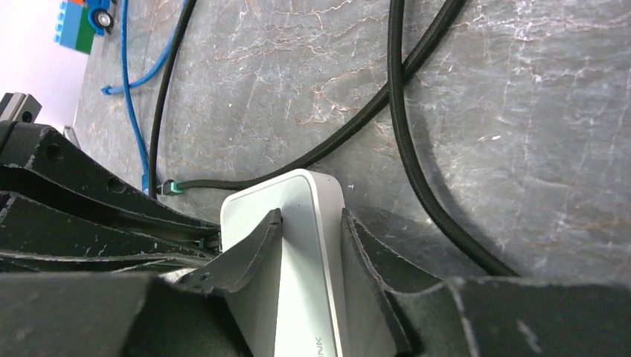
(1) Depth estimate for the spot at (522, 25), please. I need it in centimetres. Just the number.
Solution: 11.2
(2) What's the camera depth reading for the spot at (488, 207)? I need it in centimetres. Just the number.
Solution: 11.4
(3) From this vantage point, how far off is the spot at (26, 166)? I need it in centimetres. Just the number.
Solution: 12.6
